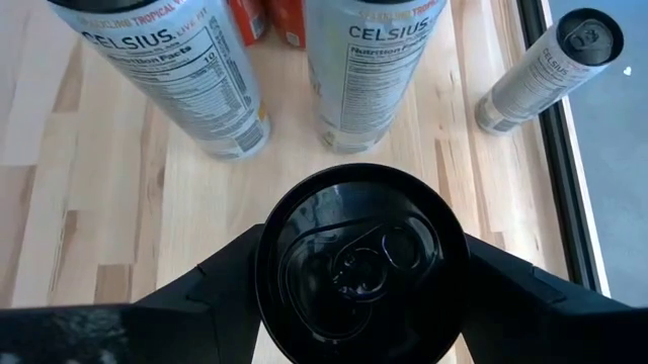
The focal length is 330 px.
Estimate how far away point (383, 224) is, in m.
0.086
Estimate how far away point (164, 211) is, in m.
0.238
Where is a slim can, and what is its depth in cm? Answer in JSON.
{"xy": [368, 34], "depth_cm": 11.5}
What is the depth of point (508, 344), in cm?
7.0
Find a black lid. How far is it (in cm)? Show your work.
Pixel: (590, 34)
Edges: (557, 37), (623, 37)
Apparent span = 623 − 557 = 66 px
True span ≈ 5.3 cm
Depth = focal length × true span / apparent span = 330 × 5.3 / 66 = 26.5 cm
